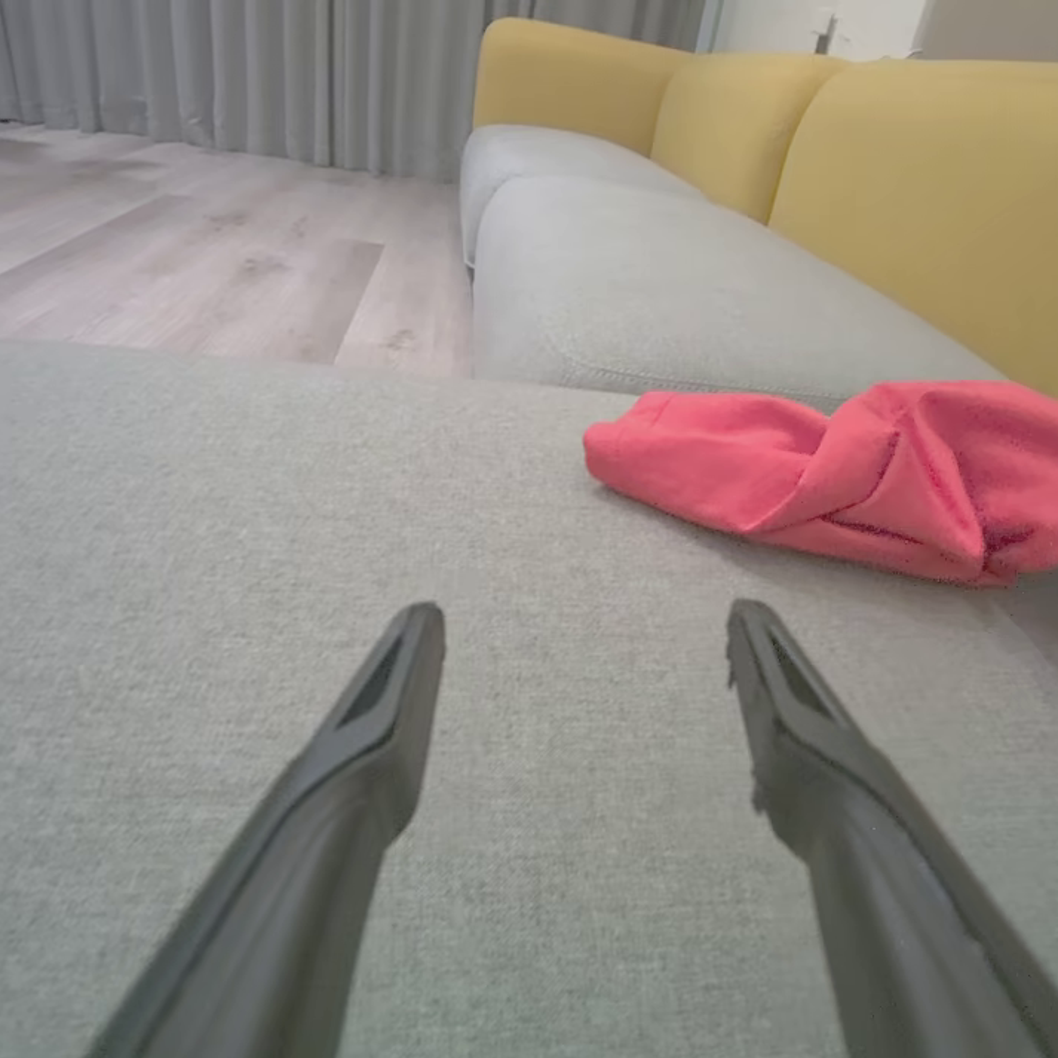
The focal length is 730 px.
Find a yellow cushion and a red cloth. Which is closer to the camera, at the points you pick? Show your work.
Yellow cushion: pixel (736, 98), depth ≈ 176.1 cm
Red cloth: pixel (974, 484), depth ≈ 28.7 cm
Depths: 28.7 < 176.1
Answer: red cloth
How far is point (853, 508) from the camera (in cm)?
28.0
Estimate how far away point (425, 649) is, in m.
0.094
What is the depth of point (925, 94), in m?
1.068
